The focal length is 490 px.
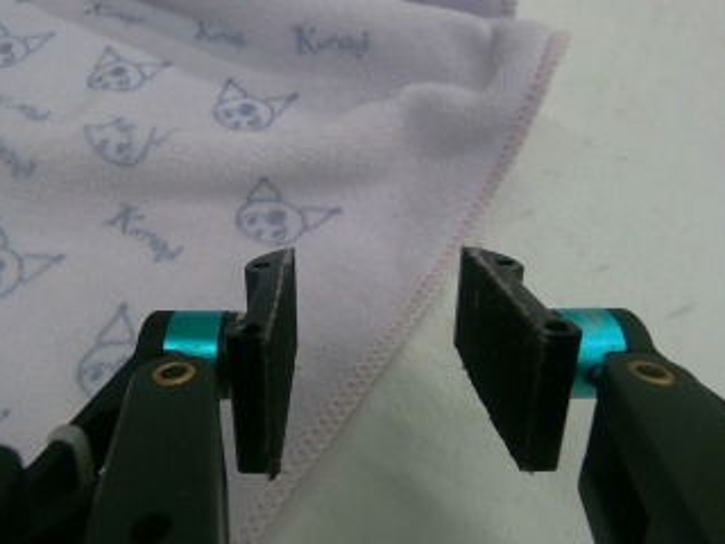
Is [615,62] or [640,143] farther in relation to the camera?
[615,62]

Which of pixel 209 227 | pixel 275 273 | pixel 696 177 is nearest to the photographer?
pixel 275 273

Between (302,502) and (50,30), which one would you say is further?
(50,30)

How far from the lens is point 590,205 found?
0.160 metres

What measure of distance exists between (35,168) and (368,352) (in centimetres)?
11.7

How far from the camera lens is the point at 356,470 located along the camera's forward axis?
11.4 cm

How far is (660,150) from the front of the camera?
0.571ft

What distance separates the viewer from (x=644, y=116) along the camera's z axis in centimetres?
18.3

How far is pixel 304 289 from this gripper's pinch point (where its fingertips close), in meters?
0.020

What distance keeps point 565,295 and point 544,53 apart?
7.0cm

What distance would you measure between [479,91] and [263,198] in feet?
0.233

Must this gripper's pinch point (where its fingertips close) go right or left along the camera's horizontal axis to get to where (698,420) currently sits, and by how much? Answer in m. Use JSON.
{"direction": "right", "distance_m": 0.039}

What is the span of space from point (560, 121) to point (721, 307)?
0.257ft

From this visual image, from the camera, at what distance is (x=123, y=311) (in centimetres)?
12.0

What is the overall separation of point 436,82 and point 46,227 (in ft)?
0.407

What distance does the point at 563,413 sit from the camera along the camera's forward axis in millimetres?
74

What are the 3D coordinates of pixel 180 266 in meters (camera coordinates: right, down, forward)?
(-0.050, -0.002, 0.131)

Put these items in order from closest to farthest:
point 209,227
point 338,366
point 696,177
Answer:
1. point 338,366
2. point 209,227
3. point 696,177

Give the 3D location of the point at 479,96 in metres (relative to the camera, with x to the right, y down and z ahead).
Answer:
(0.033, -0.050, 0.143)

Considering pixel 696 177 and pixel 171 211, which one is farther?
pixel 696 177

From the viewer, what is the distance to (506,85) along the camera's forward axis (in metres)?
0.142

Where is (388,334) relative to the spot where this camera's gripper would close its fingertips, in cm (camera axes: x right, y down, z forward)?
(0.5, 0.8, 0.1)

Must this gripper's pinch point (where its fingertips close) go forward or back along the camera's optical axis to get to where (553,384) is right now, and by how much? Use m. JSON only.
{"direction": "back", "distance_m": 0.040}

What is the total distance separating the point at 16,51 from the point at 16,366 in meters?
0.131

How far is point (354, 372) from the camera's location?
10.9 cm

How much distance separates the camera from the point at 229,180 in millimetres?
143

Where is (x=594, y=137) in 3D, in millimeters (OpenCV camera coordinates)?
(80, -47, 176)
